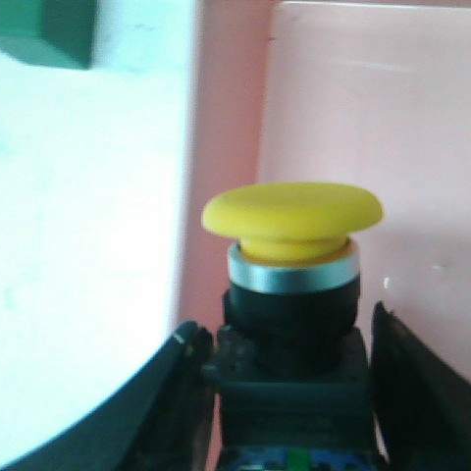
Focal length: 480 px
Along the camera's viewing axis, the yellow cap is 9 cm out.
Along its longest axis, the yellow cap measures 3 cm.
